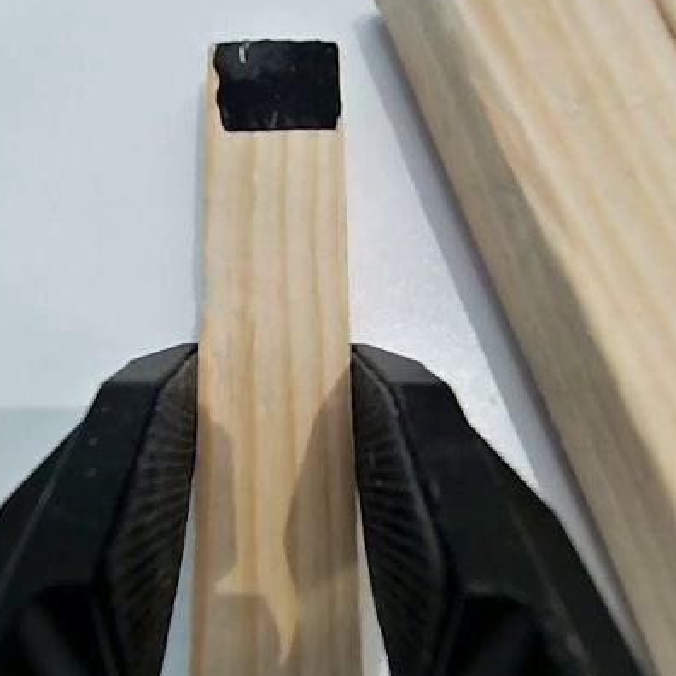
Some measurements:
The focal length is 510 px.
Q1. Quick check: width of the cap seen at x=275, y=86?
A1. Maybe 0.024 meters.

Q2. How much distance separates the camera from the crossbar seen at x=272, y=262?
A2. Its depth is about 0.098 meters.

